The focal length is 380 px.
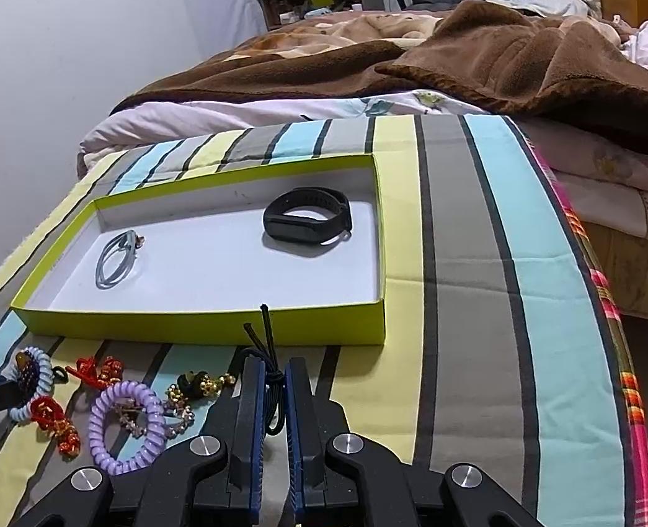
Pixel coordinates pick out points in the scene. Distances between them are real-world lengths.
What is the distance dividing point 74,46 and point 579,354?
169.2 centimetres

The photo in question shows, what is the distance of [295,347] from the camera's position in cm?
20.3

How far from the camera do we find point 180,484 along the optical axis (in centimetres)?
6.1

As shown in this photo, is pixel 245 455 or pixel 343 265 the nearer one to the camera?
pixel 245 455

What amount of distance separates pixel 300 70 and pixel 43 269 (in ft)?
2.109

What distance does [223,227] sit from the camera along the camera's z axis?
0.297m

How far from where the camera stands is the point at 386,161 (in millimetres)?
338

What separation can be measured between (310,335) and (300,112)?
46.8 cm

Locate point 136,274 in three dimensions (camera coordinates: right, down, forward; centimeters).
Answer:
(-14.6, 0.8, 27.2)

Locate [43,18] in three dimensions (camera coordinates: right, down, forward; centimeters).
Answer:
(-100.2, -94.7, 91.6)

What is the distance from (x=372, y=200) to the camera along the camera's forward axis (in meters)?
0.289

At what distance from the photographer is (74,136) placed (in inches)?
47.37

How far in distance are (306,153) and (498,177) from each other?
18.7 cm

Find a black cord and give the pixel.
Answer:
(270, 354)

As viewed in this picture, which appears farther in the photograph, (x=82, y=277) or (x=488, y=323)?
(x=82, y=277)

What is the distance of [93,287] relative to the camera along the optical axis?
0.892 ft

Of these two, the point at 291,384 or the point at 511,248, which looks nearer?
the point at 291,384

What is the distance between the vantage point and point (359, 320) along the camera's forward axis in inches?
7.23
